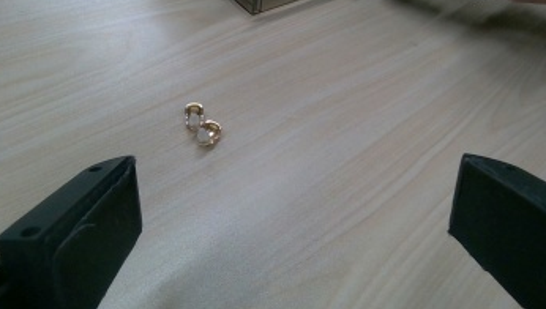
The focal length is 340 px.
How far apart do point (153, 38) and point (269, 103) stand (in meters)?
0.085

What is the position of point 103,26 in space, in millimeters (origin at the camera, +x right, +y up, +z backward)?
(-107, 81, -208)

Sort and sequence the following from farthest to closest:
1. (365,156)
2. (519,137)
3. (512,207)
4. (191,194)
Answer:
1. (519,137)
2. (365,156)
3. (191,194)
4. (512,207)

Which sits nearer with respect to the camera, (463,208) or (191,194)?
(463,208)

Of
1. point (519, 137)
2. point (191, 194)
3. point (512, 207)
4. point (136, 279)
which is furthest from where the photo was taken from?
point (519, 137)

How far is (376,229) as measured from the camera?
16.0 cm

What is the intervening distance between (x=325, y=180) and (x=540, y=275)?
103 mm

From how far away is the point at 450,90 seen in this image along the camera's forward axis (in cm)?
22.7

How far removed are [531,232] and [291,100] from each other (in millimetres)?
140

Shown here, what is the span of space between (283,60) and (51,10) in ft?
0.495

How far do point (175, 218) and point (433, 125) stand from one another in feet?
0.511

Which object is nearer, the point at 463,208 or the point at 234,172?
the point at 463,208

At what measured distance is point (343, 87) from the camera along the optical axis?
0.212 m

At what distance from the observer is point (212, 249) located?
142 millimetres

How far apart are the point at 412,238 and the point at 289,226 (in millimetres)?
58

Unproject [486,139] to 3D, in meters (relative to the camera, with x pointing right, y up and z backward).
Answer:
(0.127, 0.009, -0.206)

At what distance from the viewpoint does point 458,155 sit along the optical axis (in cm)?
19.5

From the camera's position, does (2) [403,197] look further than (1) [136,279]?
Yes

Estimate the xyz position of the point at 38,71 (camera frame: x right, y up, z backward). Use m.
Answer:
(-0.128, 0.045, -0.179)

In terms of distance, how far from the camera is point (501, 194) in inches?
3.19

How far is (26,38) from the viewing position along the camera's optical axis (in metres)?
0.191

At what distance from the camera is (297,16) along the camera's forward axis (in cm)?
24.7

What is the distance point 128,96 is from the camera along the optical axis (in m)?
0.180
